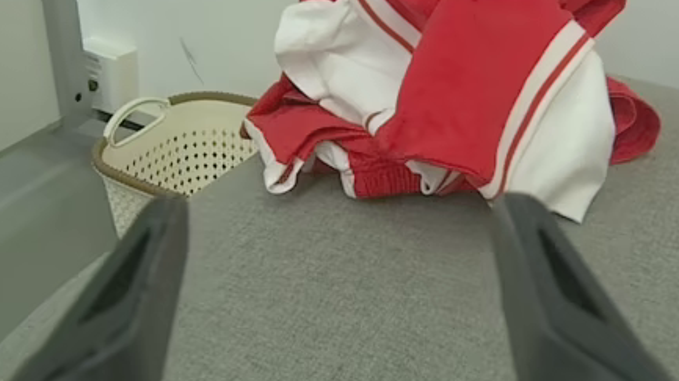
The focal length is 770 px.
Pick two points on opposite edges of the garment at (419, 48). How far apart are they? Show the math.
Actual span ≈ 16.1 cm
Edge pixels: (275, 35), (605, 66)
Span in pixels = sqrt((605 - 275)^2 + (66 - 35)^2) = 331 px
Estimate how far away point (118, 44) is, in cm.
98.2
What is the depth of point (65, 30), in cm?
91.0
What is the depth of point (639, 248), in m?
0.33
